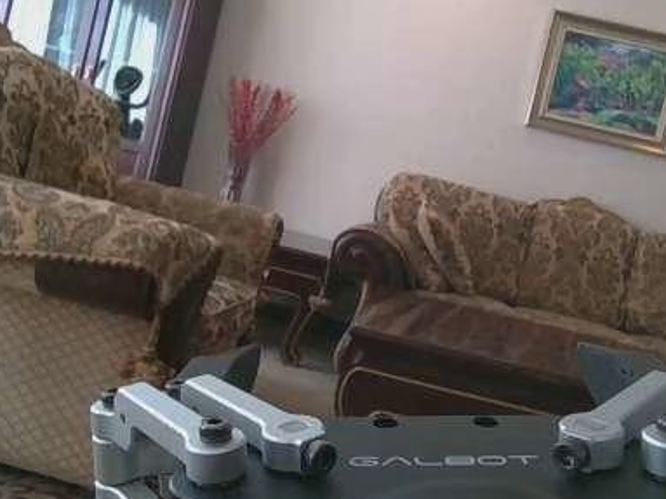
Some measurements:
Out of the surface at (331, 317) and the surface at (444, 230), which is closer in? It's the surface at (444, 230).
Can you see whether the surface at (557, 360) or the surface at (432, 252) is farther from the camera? The surface at (432, 252) is further away.
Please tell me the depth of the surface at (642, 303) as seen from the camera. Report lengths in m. Around 3.23 meters.
